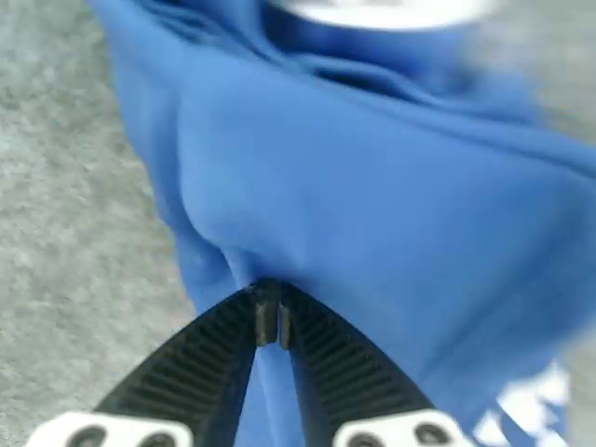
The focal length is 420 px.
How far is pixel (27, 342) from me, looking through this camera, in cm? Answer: ~15.7 centimetres.
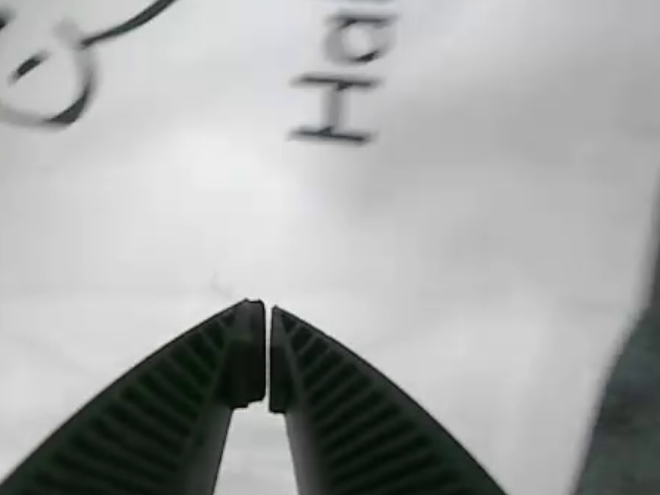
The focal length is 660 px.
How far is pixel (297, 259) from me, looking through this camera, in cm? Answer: ~17.8 centimetres.
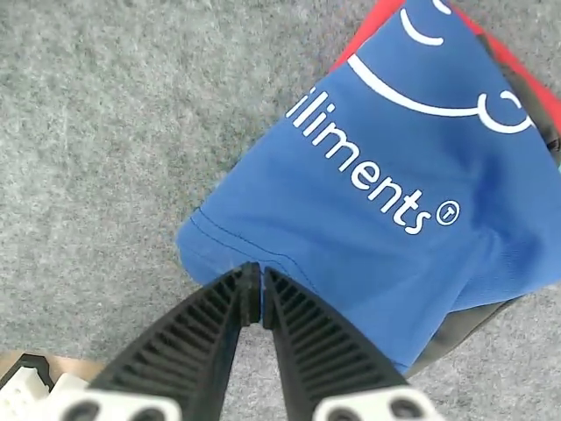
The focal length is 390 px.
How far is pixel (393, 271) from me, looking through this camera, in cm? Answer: ~19.7 centimetres.
